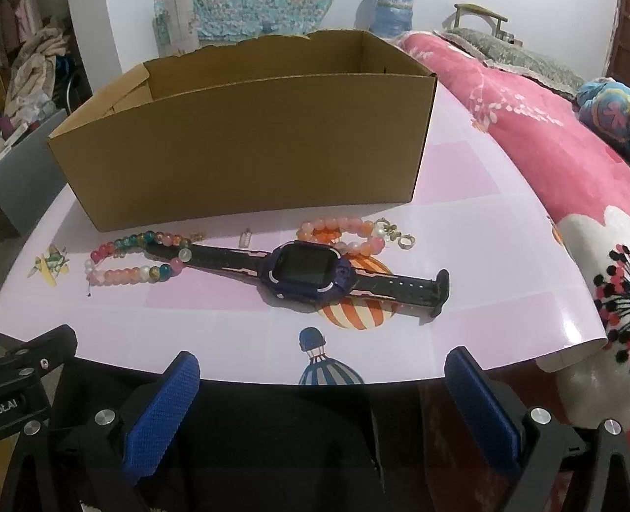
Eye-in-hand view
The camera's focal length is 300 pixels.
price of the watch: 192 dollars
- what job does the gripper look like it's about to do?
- it looks set to pick up the watch and bracelets, maybe to put them in the box.
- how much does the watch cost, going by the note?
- the note says it costs 192 dollars.
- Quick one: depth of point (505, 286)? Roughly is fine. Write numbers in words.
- Eighteen centimetres
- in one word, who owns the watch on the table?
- unknown
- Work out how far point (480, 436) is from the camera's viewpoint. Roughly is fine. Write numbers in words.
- Seven centimetres
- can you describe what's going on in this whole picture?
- an open cardboard box sits on a light-coloured table with a hot-air-balloon print, and a dark watch and two beaded bracelets lie in front of it. two gripper fingers with blue pads reach in from the bottom edge. behind the table there's a bed with pink and white covers and some clutter by the wall.
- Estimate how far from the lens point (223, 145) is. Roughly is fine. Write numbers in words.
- Nineteen centimetres
